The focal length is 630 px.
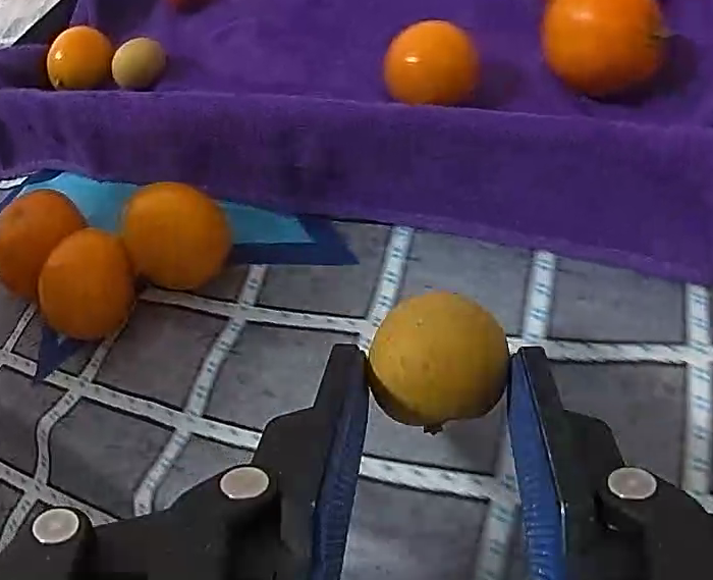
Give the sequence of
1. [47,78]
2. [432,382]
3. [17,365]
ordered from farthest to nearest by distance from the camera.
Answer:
[47,78] > [17,365] > [432,382]

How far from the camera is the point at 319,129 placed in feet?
0.58

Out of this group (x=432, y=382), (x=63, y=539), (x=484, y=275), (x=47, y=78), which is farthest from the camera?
(x=47, y=78)

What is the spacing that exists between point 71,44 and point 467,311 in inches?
9.56

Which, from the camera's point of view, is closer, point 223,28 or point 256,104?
point 256,104

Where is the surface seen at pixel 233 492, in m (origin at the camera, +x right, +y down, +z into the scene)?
(-0.017, 0.028, 0.082)

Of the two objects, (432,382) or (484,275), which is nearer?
(432,382)

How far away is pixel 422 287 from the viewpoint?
0.570ft

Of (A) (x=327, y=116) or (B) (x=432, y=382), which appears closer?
(B) (x=432, y=382)

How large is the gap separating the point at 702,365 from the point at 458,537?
0.233 ft

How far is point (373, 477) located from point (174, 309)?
3.35 inches

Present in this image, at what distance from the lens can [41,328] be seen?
0.657ft

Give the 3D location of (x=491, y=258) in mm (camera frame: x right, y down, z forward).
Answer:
(38, -9, 173)

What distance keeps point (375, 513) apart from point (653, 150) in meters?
0.11

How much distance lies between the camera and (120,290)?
184 millimetres

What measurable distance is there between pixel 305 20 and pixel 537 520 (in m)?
0.25

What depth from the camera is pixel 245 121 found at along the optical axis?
7.29 inches

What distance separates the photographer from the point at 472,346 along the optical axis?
0.11 meters

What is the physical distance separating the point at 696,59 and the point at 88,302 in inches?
8.61

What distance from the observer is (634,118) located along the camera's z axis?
182 mm

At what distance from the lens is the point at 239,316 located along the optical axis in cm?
18.3

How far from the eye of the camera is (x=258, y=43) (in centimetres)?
26.5

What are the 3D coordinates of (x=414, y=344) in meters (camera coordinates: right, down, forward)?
(0.010, 0.010, 0.112)
